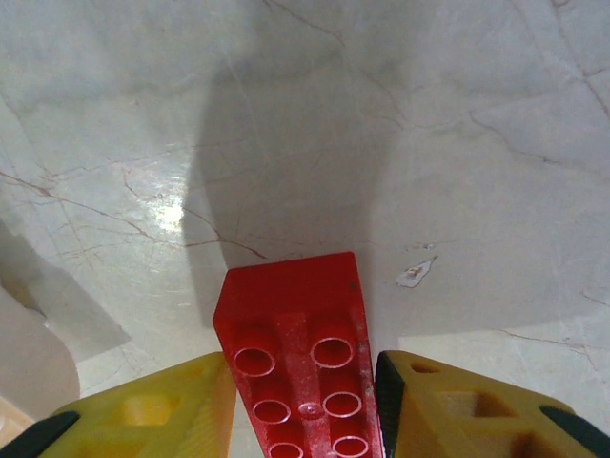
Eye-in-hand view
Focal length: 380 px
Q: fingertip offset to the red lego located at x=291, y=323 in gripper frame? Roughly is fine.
left by 0 centimeters, then up by 2 centimeters, then back by 1 centimeter

